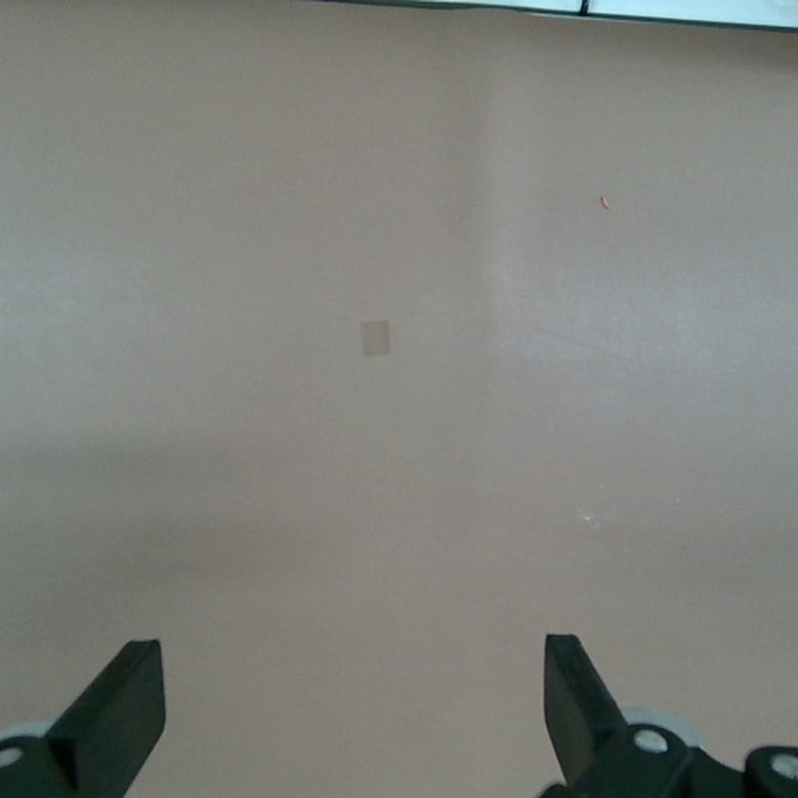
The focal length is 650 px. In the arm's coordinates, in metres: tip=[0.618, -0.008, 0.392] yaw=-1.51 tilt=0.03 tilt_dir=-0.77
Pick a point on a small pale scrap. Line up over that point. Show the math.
Small pale scrap: pixel (373, 331)
Spot straight below the gripper: (377, 448)
Offset right in the picture ≈ -0.001 m
Offset up in the picture ≈ 0.100 m
Picture right, in the arm's axes = (cos(yaw), sin(yaw)) = (cos(-1.51), sin(-1.51)) = (0.061, -0.998)
Picture up, in the arm's axes = (-sin(yaw), cos(yaw)) = (0.998, 0.061)
Move = offset right × picture right + offset up × picture up = -0.001 × (0.061, -0.998) + 0.100 × (0.998, 0.061) = (0.100, 0.007) m
Goal = tip + move = (0.618, -0.008) + (0.100, 0.007) = (0.718, -0.001) m
Length of the move = √(0.100² + 0.007²) = 0.100 m
Already lined up (within 0.02 m)? 0.100 ≥ 0.02, so no
